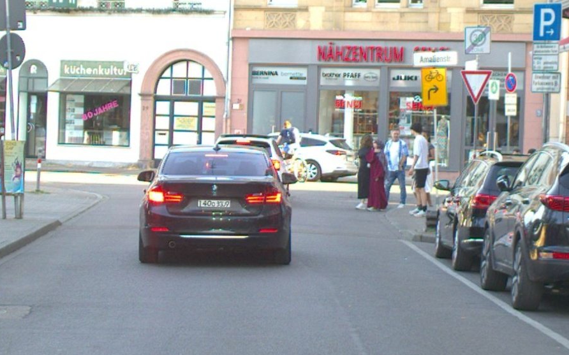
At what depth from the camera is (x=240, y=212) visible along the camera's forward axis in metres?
24.8

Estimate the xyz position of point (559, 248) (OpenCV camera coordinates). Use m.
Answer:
(2.57, 0.67, 20.53)

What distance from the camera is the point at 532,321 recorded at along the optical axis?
20242 mm

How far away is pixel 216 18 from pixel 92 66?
481 centimetres

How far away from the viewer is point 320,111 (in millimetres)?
70688

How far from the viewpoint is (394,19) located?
6935cm

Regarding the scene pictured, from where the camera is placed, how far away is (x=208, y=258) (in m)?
27.3

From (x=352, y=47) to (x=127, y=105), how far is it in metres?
8.25

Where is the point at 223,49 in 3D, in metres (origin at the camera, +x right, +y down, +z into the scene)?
(-2.01, -4.18, 71.73)

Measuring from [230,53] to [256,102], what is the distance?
186cm

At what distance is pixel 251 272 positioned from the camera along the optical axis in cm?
2491

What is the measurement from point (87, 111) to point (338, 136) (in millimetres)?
11646

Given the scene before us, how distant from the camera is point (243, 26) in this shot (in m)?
71.4

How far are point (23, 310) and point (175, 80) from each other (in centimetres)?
5301

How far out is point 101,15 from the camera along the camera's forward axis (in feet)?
241

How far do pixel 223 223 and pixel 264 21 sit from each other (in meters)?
46.8

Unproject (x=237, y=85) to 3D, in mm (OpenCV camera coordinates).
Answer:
(-1531, -3017, 71534)

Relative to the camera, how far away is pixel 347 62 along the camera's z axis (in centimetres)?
6992
